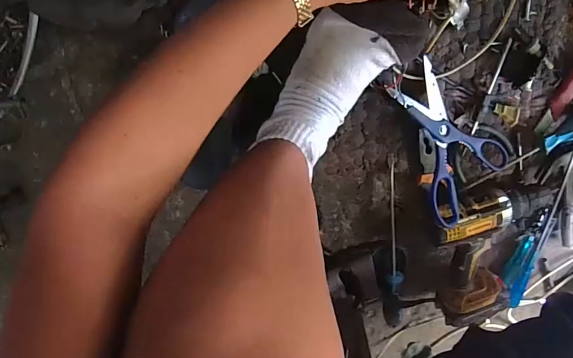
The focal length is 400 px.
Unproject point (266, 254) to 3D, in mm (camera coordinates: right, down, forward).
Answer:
(-10, 36, 194)

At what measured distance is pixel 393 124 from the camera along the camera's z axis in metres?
0.49

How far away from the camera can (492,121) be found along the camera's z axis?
1.562ft

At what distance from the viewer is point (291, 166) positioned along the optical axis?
0.32 m

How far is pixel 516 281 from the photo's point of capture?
0.59 meters

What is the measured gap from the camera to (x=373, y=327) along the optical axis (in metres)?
0.70

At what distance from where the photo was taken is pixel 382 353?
707 millimetres

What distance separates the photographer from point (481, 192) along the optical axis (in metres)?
0.52

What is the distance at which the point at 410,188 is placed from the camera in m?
0.55

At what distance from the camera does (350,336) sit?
56.6 cm
